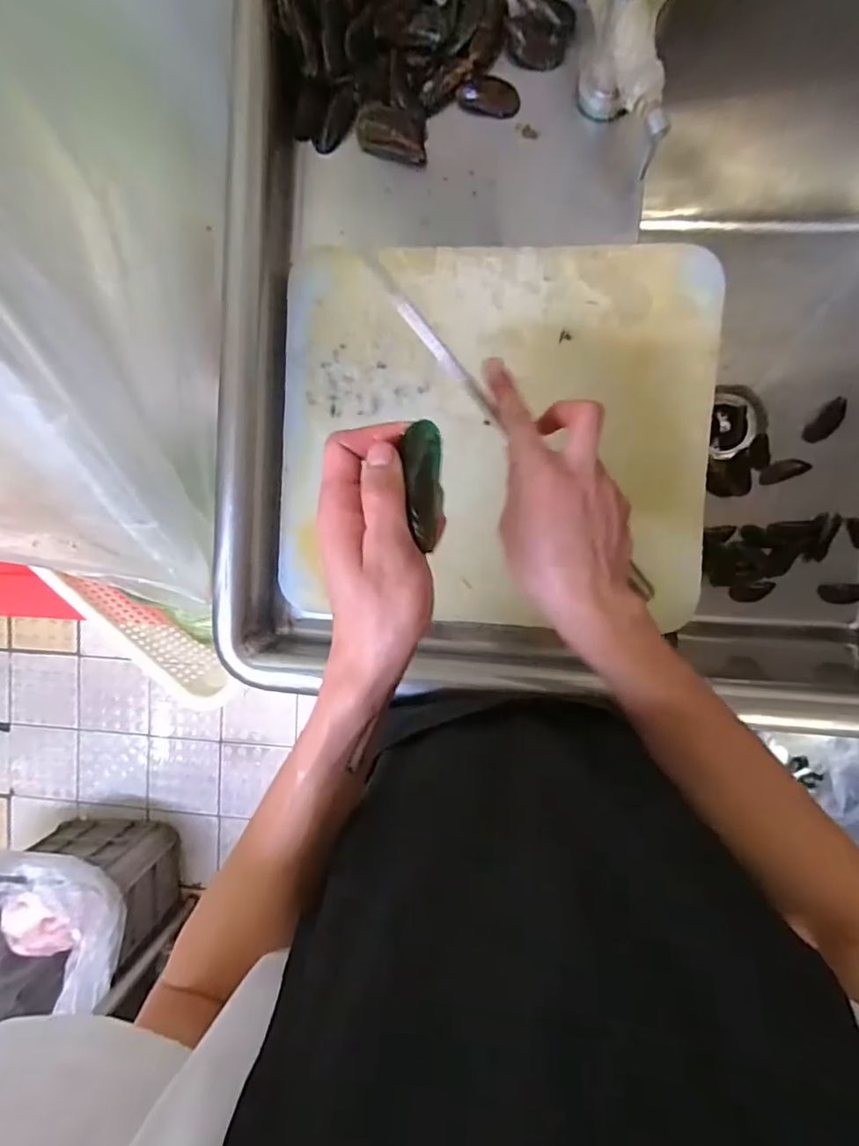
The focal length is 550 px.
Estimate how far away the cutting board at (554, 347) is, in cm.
51.5
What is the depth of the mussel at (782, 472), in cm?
82.8
